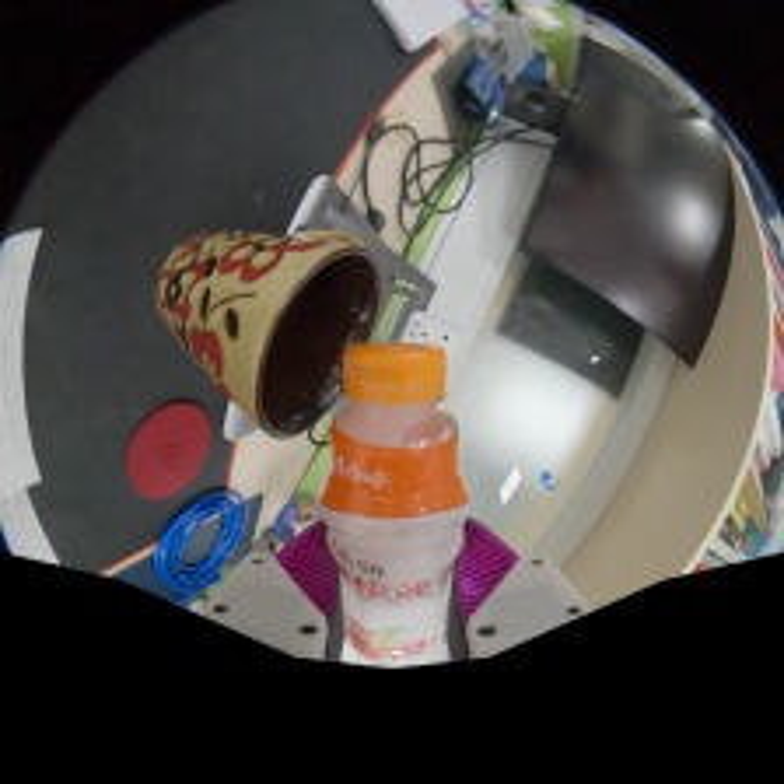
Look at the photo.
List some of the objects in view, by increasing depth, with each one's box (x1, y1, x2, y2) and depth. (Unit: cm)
- floral ceramic cup: [158, 231, 382, 438], 8.4 cm
- red round coaster: [126, 402, 210, 500], 17.3 cm
- blue coiled cable: [154, 490, 248, 606], 22.7 cm
- black cable: [346, 122, 553, 242], 33.1 cm
- white power strip: [399, 312, 462, 364], 41.4 cm

